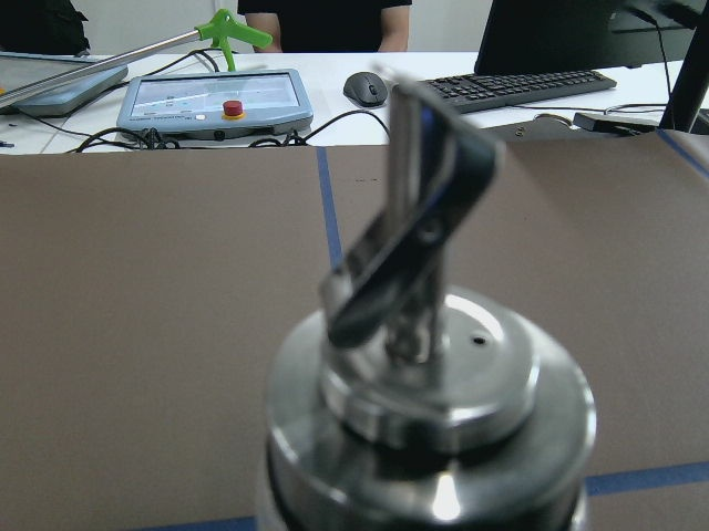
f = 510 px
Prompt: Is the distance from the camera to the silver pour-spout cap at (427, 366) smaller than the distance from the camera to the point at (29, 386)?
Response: Yes

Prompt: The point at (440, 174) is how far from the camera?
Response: Its depth is about 124 millimeters.

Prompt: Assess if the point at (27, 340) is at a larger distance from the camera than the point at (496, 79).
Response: No

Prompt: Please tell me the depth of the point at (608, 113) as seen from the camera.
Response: It's about 935 millimeters away.

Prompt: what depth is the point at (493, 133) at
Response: It's about 683 millimeters away.

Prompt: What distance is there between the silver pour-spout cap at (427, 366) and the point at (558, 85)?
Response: Looks like 993 millimeters.

